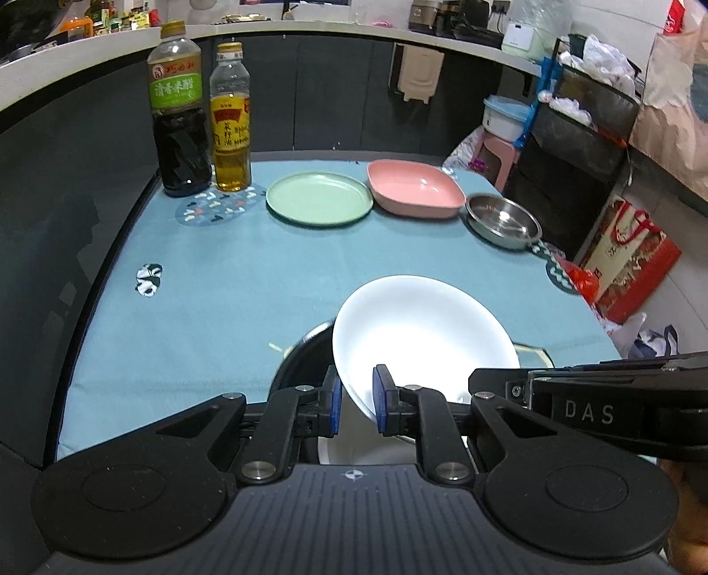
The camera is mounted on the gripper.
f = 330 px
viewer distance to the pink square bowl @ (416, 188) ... 19.6 in
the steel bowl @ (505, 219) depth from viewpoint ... 18.6 in
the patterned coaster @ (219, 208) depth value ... 16.3 in
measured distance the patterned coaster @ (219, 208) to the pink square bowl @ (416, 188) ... 11.7 in
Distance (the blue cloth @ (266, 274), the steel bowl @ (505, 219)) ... 14.5 in
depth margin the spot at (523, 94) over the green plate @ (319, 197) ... 31.2 in
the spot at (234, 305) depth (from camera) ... 11.8 in
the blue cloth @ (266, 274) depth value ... 13.2 in
